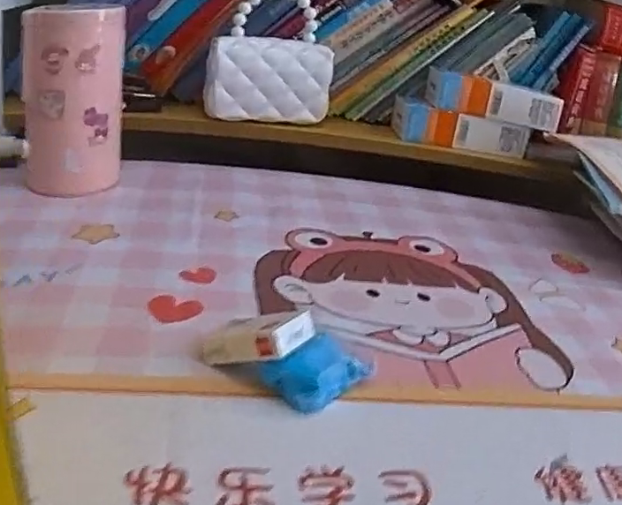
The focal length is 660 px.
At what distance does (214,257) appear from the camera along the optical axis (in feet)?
1.556

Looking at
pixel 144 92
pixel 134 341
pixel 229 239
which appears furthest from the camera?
pixel 144 92

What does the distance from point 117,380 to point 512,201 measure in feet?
1.749

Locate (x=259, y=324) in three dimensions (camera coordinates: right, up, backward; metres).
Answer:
(-0.027, -0.037, -0.340)

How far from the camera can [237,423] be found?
314 millimetres

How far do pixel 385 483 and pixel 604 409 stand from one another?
6.75 inches

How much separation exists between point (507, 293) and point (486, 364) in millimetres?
115

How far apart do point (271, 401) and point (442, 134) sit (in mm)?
455

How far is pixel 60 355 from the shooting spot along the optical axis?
344mm

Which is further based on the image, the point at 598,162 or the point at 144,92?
the point at 144,92

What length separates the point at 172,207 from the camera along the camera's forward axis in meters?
0.551

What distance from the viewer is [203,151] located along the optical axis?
0.682m

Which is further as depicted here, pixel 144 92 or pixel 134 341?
pixel 144 92

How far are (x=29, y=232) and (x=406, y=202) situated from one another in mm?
348

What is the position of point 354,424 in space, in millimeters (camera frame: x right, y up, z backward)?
(22, -87, -327)

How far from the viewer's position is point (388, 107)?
0.737m

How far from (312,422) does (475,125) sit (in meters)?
0.479

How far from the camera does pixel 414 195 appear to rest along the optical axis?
0.663 meters

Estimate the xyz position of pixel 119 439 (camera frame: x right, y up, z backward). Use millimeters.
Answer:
(-90, -85, -291)

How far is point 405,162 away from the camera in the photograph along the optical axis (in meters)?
0.710

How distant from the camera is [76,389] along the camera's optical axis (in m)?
0.319

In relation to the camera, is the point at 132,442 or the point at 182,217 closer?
the point at 132,442

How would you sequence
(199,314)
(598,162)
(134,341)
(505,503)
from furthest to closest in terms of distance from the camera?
(598,162), (199,314), (134,341), (505,503)
